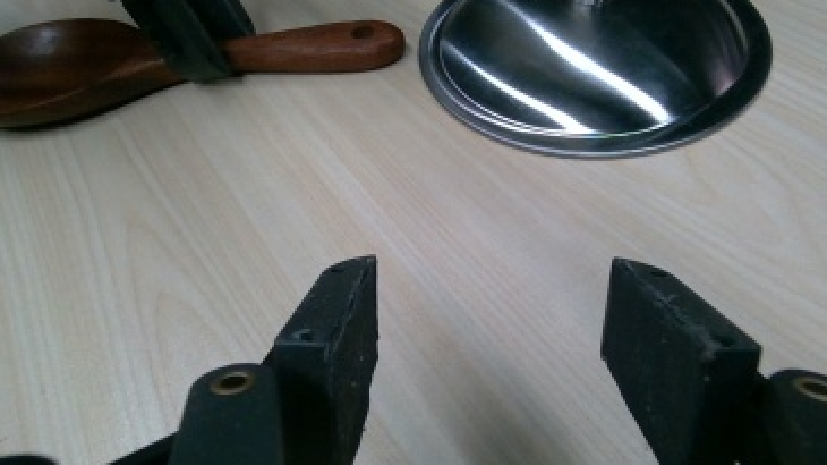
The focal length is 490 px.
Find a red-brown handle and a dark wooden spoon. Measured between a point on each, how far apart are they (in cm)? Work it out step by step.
Red-brown handle: at (343, 46), depth: about 21.7 cm
Dark wooden spoon: at (64, 69), depth: about 22.6 cm
Difference in the image plane: about 13.1 cm
Depth difference = 22.6 - 21.7 = 0.9 cm
Straight-line distance = sqrt(difference in the image plane^2 + depth difference^2) = sqrt(13.1^2 + 0.9^2) = 13.1 cm
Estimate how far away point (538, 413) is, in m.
0.131
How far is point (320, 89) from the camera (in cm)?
21.7
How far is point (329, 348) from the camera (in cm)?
6.7
